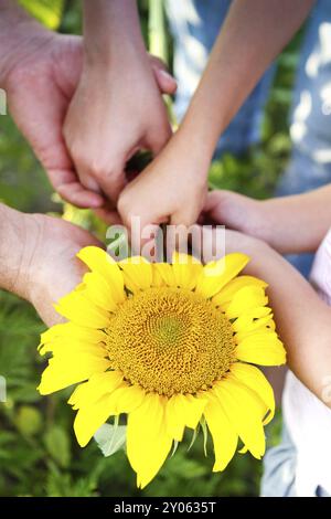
Operator: Would the sunflower flower head make it through a 8 inches-wide passage? (Y/N)
Robot: Y
Operator: From the yellow sunflower petal at x=148, y=438, how far is the sunflower center disc at x=170, y=341? (in inches) Leave out the unit.
Robot: 2.6
Operator: Determine the physical width of the yellow sunflower petal at x=148, y=438. (in inches) Leave out the unit.
Robot: 1.0
Operator: will need to grip the sunflower center disc, how wide is it
(in inches) Leave out the unit.
Robot: 3.0
Operator: What is the true length of the yellow sunflower petal at x=148, y=438, not its size in pixels? (in inches) Leave out the unit.
Robot: 2.1
Operator: Camera distance of the yellow sunflower petal at x=148, y=438? (in inches) Leave out the unit.
Robot: 20.0
